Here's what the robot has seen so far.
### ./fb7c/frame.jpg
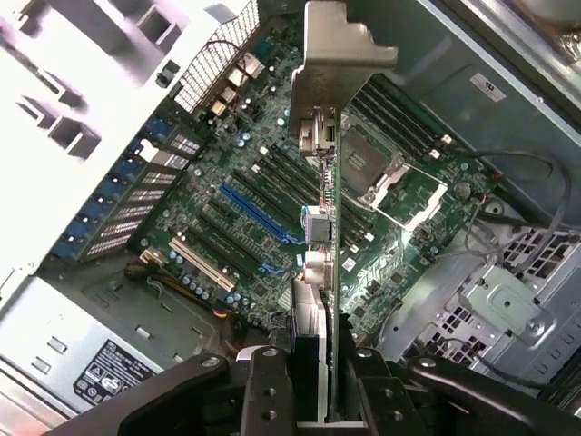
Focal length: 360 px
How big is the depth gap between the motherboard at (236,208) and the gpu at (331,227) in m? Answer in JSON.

{"estimate_m": 0.268}

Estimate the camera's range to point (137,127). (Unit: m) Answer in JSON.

{"estimate_m": 0.246}

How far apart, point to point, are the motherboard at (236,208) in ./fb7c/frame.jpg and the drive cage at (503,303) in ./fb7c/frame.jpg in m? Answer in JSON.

{"estimate_m": 0.286}

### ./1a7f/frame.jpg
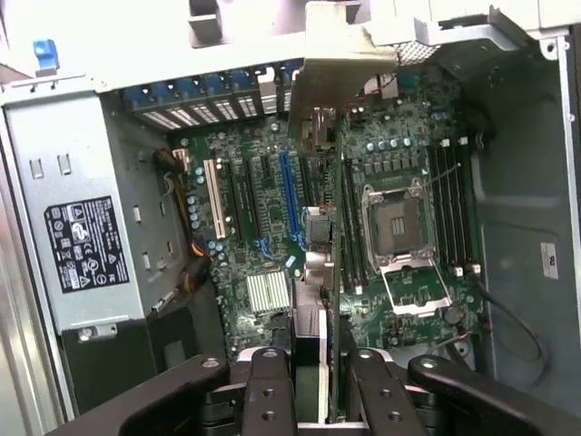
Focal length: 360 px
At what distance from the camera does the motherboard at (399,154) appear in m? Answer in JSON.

{"estimate_m": 0.398}

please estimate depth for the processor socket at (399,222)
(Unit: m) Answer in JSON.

{"estimate_m": 0.404}

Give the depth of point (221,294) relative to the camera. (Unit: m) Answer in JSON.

{"estimate_m": 0.408}

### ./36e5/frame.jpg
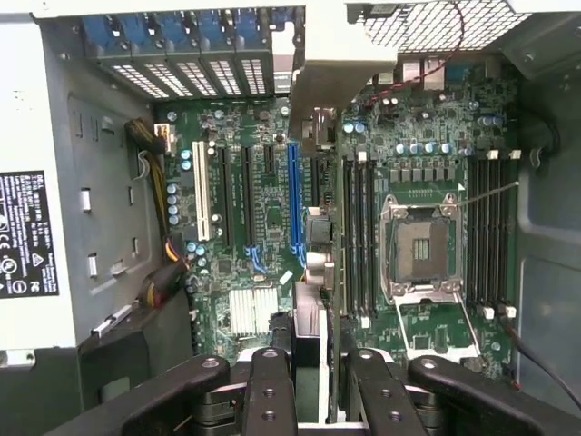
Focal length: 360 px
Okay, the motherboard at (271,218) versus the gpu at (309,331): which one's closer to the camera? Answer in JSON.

{"estimate": "gpu"}

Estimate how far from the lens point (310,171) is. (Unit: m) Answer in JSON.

{"estimate_m": 0.321}

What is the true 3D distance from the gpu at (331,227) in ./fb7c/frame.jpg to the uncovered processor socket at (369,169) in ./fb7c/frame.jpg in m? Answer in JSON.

{"estimate_m": 0.282}

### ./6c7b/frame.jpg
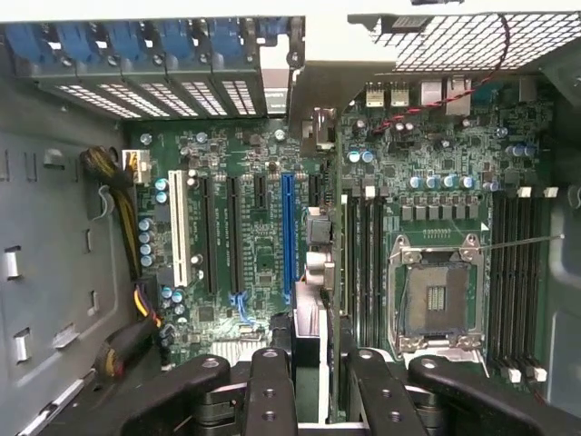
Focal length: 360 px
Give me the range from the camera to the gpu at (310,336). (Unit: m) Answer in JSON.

{"estimate_m": 0.121}

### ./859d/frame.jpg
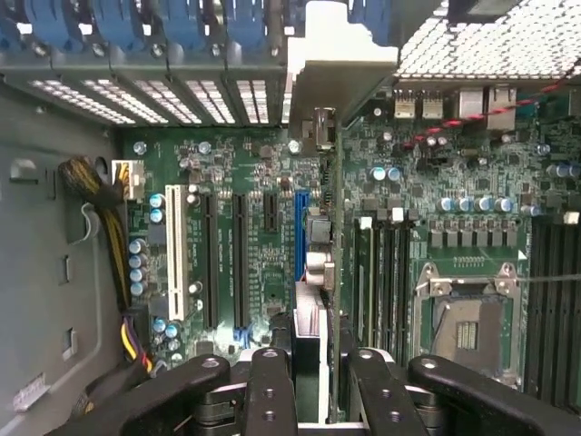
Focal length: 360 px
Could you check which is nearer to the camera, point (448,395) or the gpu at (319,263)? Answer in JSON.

{"estimate": "point (448,395)"}

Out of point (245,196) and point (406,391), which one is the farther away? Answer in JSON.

{"estimate": "point (245,196)"}

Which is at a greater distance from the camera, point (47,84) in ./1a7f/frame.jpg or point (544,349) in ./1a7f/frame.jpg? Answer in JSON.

{"estimate": "point (544,349) in ./1a7f/frame.jpg"}

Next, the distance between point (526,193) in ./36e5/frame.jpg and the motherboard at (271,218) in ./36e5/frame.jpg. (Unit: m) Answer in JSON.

{"estimate_m": 0.233}

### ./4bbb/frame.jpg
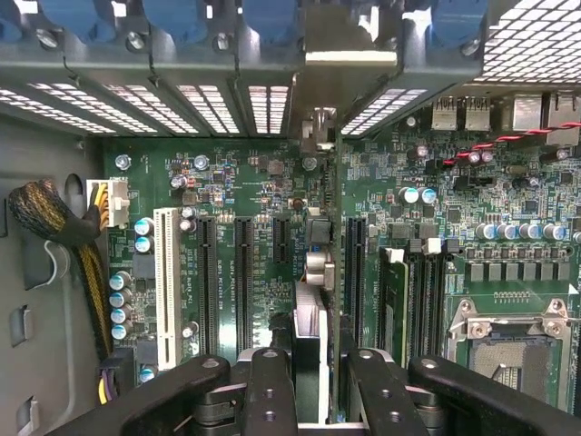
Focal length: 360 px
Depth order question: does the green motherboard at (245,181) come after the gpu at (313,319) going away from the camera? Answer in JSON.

{"estimate": true}

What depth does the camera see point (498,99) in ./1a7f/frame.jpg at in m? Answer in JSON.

{"estimate_m": 0.334}

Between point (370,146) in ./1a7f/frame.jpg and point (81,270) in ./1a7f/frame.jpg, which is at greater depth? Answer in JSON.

{"estimate": "point (370,146) in ./1a7f/frame.jpg"}

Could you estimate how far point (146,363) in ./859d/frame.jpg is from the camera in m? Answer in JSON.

{"estimate_m": 0.196}

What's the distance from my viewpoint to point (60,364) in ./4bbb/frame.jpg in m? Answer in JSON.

{"estimate_m": 0.163}

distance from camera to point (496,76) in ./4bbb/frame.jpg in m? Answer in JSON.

{"estimate_m": 0.151}

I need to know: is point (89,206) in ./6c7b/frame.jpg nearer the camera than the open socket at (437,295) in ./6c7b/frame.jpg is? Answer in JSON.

{"estimate": true}

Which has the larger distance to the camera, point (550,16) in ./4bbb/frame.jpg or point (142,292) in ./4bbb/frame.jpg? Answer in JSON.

{"estimate": "point (142,292) in ./4bbb/frame.jpg"}

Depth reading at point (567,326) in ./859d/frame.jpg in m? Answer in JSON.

{"estimate_m": 0.250}

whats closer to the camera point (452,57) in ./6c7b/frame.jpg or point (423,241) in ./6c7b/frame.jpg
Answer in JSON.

{"estimate": "point (452,57) in ./6c7b/frame.jpg"}

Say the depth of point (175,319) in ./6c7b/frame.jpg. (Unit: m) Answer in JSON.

{"estimate_m": 0.280}

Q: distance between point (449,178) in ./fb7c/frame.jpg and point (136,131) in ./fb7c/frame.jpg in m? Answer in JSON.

{"estimate_m": 0.329}

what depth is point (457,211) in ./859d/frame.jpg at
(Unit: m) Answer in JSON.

{"estimate_m": 0.242}

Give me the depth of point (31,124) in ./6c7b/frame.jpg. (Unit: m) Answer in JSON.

{"estimate_m": 0.168}

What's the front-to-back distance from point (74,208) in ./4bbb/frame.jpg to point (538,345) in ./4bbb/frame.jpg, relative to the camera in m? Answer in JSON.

{"estimate_m": 0.035}

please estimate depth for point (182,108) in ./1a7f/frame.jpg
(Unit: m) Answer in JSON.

{"estimate_m": 0.304}

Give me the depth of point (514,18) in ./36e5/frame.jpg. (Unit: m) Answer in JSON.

{"estimate_m": 0.221}

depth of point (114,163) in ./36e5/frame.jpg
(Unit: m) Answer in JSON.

{"estimate_m": 0.241}

